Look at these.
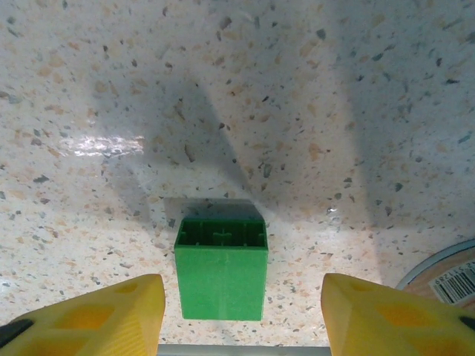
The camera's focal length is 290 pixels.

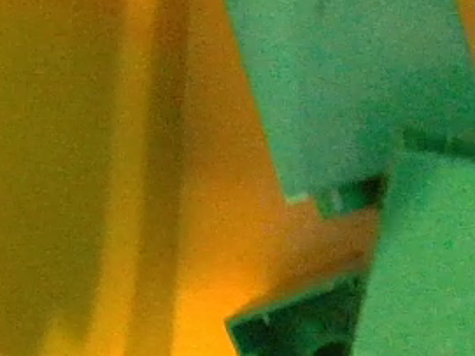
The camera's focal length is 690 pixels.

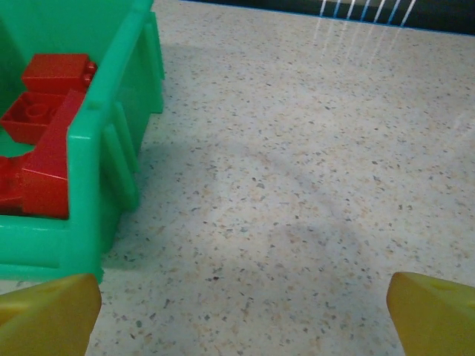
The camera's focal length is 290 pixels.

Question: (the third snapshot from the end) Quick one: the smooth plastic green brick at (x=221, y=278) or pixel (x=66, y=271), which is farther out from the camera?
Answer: pixel (x=66, y=271)

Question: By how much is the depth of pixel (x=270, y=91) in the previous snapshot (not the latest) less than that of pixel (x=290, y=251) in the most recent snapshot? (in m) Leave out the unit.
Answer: 0.062

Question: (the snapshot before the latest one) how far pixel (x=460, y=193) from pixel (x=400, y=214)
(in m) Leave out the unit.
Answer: 0.008

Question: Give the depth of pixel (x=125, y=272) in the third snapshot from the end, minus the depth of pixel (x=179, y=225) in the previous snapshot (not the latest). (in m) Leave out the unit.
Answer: -0.021

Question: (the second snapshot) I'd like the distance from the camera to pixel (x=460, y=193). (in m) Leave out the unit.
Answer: 0.089

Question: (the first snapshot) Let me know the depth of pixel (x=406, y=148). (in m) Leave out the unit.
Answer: 0.094

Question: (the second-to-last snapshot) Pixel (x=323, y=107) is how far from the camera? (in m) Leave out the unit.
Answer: 0.106

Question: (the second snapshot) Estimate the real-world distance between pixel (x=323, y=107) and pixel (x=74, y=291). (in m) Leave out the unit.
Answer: 0.049

